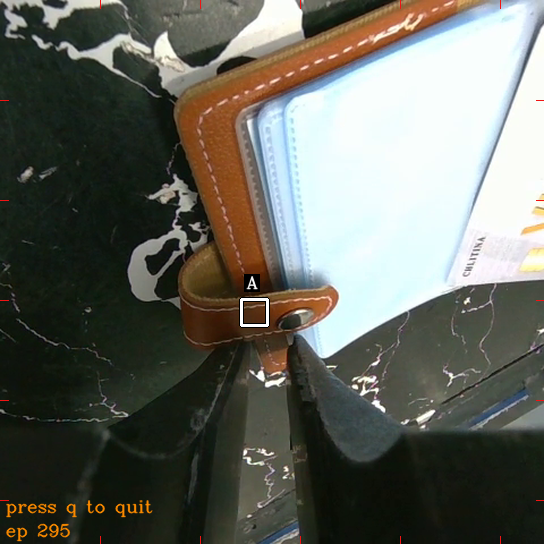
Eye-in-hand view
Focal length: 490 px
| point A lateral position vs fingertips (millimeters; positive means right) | -2 |
